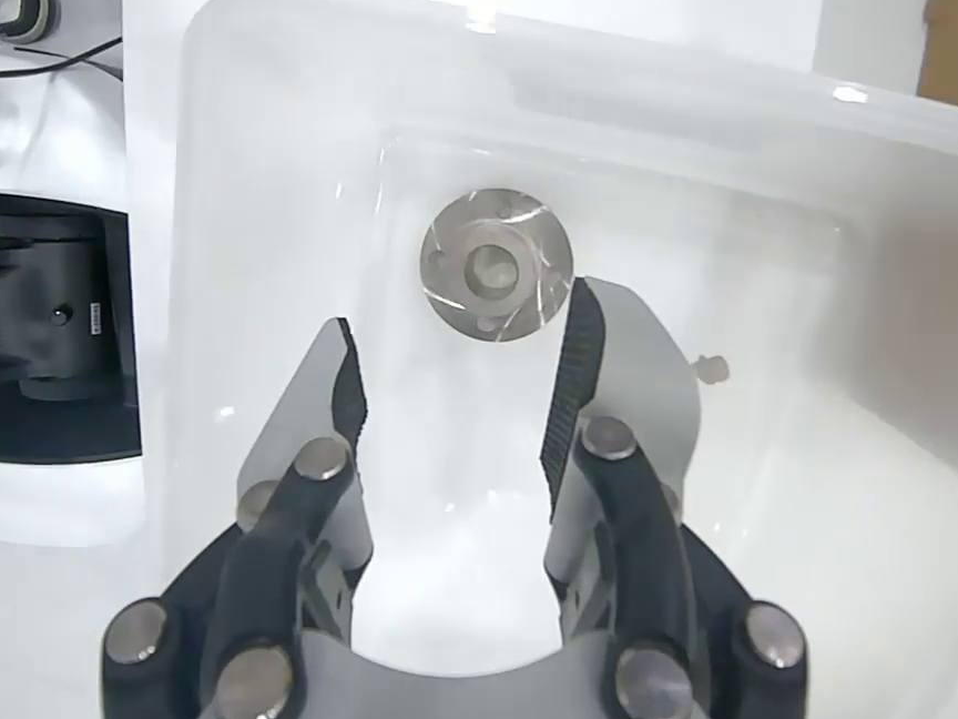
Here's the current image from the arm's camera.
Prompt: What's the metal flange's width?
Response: About 5.7 centimetres, judging by the image.

